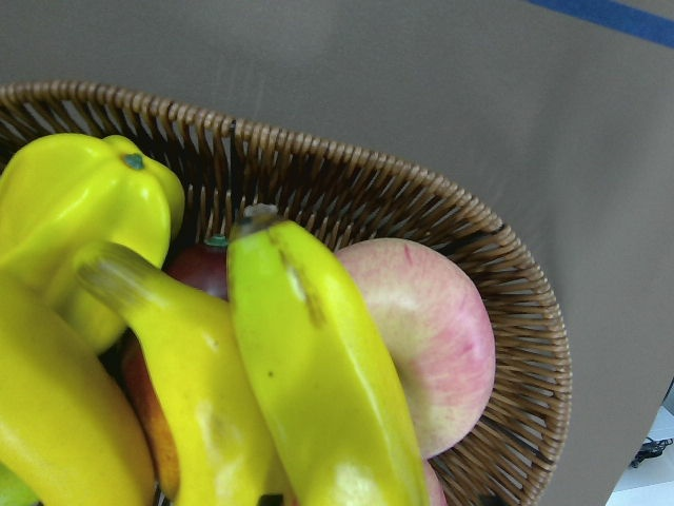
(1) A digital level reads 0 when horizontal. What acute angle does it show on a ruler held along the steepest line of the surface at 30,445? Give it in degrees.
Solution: 27
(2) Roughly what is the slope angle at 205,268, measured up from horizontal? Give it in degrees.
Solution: 43
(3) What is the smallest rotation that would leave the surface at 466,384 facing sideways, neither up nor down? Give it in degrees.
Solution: 70
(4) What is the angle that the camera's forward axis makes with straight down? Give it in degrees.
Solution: 16
